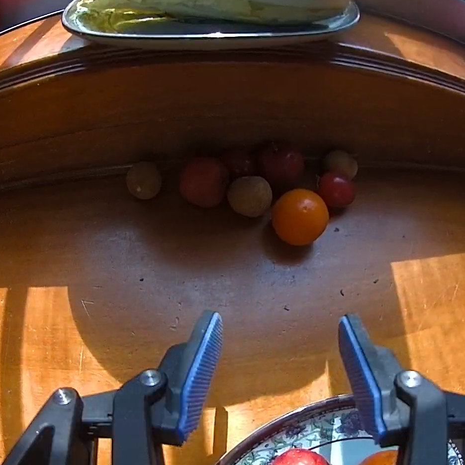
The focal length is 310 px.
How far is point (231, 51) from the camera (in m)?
0.140
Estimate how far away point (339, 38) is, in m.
0.156
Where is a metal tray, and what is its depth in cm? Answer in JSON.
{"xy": [222, 39], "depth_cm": 9.3}
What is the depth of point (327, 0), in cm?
11.1
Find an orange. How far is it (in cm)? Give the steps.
Position in the image: (300, 214)
Edges: (279, 237), (319, 197)
Apparent span = sqrt((319 - 279)^2 + (237 - 197)^2) = 57 px
Physical span ≈ 3.3 cm
Depth = focal length * physical span / apparent span = 310 * 3.3 / 57 = 17.9 cm
